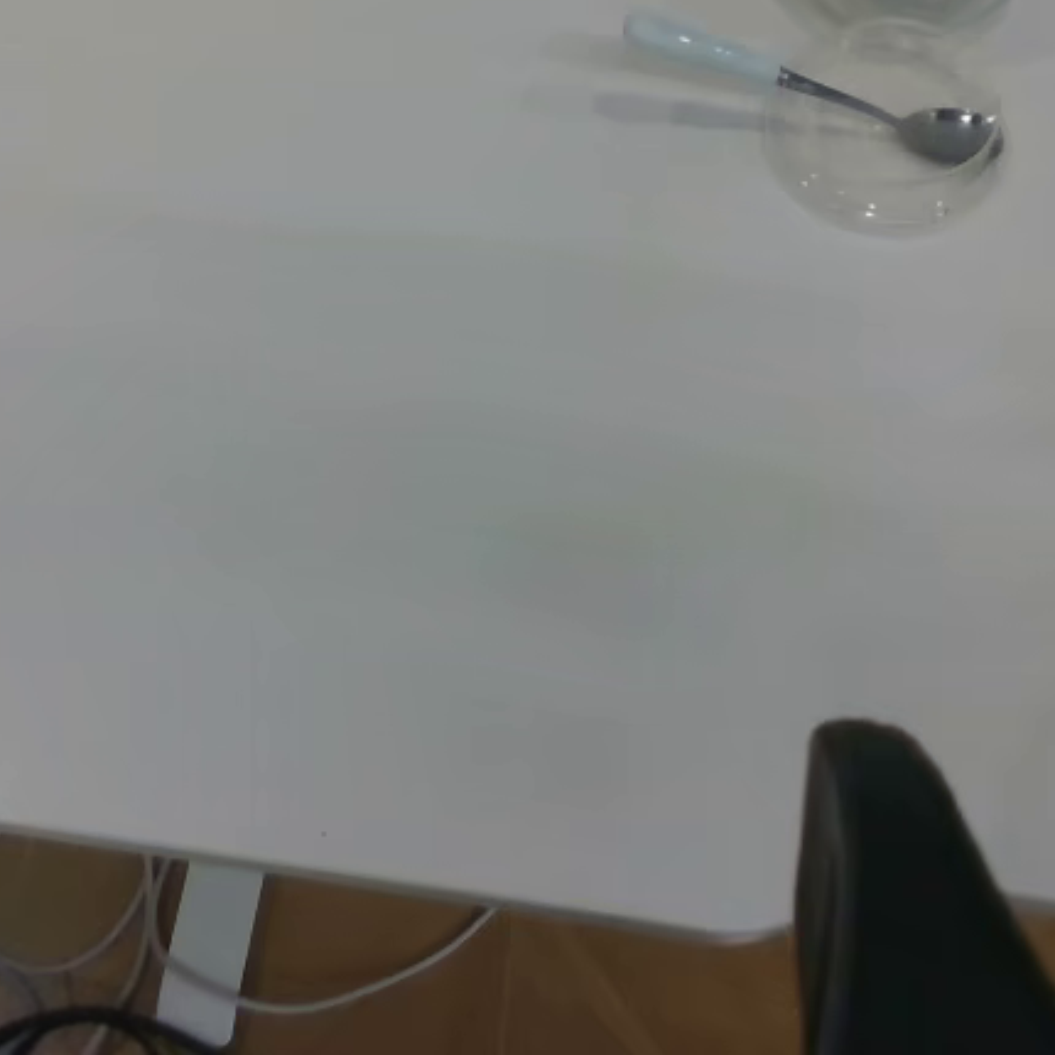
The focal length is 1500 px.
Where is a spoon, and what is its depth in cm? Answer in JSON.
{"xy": [948, 136], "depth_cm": 57.2}
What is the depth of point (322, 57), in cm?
58.3
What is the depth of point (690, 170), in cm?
56.6
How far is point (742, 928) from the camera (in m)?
0.453
